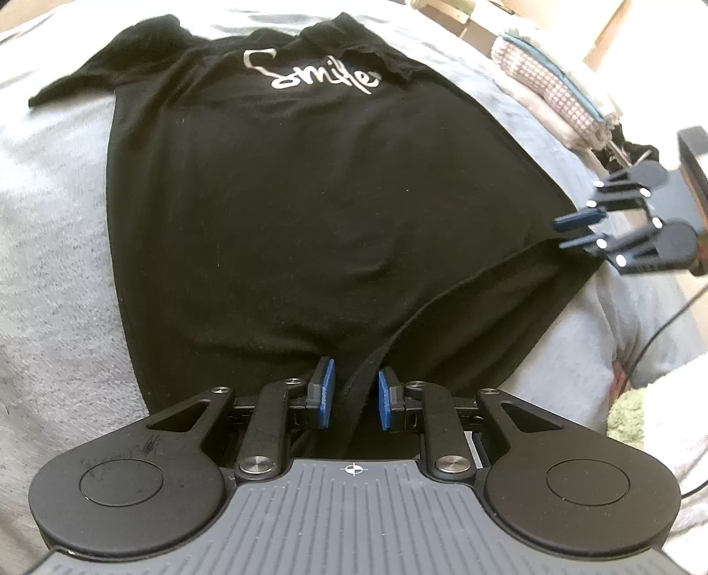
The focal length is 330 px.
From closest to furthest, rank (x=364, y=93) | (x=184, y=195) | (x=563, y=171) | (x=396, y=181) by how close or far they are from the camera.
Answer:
(x=184, y=195) → (x=396, y=181) → (x=364, y=93) → (x=563, y=171)

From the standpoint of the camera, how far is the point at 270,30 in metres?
0.284

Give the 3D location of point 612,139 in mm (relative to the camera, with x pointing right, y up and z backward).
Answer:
(1122, 648, -1004)

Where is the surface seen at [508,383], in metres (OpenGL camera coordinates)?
(0.101, -0.064, -0.196)

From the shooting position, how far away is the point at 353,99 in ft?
0.936

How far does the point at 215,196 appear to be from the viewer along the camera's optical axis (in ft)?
0.582

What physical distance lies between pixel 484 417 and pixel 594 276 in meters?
0.312

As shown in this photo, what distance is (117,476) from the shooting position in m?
0.048

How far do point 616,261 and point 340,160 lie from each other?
0.253m

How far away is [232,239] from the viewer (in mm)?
169

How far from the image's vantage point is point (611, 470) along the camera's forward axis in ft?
0.160

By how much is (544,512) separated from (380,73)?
42.5cm

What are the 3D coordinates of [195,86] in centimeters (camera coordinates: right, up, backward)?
(-13.8, 17.2, -21.7)

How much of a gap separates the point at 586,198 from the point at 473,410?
0.455 meters

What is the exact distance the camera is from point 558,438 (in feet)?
0.216

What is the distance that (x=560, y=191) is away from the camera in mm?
354

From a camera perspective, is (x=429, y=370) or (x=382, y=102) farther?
(x=382, y=102)

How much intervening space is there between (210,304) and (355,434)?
9.3cm

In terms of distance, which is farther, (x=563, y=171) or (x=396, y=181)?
(x=563, y=171)

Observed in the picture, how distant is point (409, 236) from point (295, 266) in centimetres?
8.3

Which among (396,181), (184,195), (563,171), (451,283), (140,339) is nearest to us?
(140,339)

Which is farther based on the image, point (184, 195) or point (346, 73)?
point (346, 73)

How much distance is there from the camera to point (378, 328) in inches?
6.97
